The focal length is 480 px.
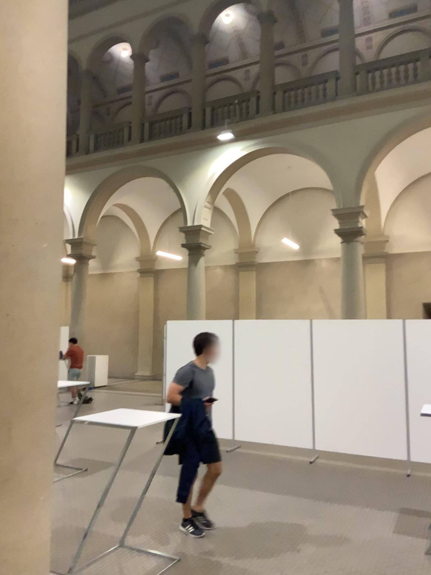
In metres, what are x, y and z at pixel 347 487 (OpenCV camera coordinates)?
(1.39, 2.15, 4.98)

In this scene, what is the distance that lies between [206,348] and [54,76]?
2477mm

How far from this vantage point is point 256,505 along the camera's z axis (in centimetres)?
461

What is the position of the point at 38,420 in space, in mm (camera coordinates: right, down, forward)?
(-909, 714, 2453)

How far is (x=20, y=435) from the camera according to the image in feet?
7.82

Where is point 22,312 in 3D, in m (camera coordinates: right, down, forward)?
(-0.98, 0.16, 2.44)

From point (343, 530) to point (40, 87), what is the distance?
4.10 metres

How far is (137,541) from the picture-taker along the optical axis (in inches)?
153

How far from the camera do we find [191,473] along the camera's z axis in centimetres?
402

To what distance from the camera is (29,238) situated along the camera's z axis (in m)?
2.49

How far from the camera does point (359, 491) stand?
4.87 meters

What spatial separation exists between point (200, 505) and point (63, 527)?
120 centimetres

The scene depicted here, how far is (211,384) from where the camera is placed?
167 inches

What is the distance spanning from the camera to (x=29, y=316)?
2.46m

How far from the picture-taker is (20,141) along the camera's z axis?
2516 mm
